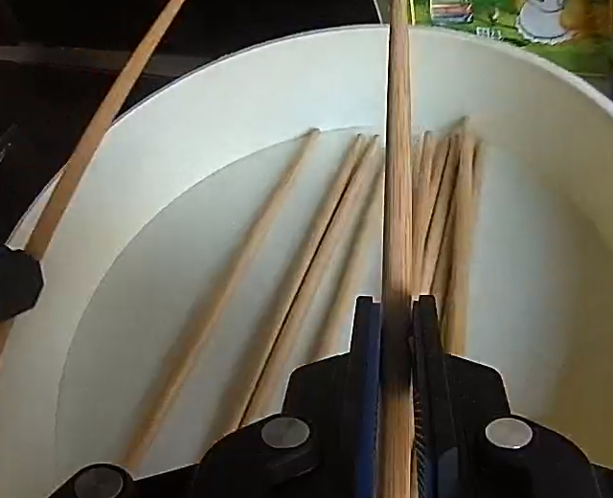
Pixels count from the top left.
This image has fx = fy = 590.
From the viewpoint of this photo, the spot at (276, 172) is 0.30 m away.
The actual distance between the spot at (339, 249) and the spot at (516, 237) is close to 0.08 m.
The estimated depth of the spot at (339, 249) from the camera is 0.26 m.
Depth-wise, of the spot at (57, 93) and the spot at (514, 262), the nearer is the spot at (514, 262).
The camera sees the spot at (90, 453) at a depth of 0.25 m.
Looking through the camera, the spot at (516, 237) is about 0.23 m away.
From where the picture was taken, the spot at (176, 120) is about 0.29 m away.
